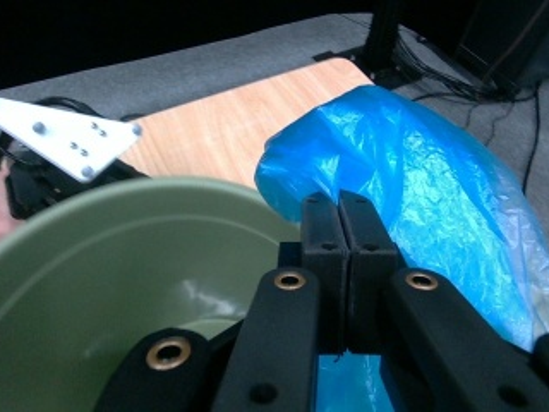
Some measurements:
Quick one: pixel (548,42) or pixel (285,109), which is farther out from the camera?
Pixel (548,42)
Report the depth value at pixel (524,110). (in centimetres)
147.2 centimeters
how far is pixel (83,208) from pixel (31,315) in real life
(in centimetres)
7.2 centimeters
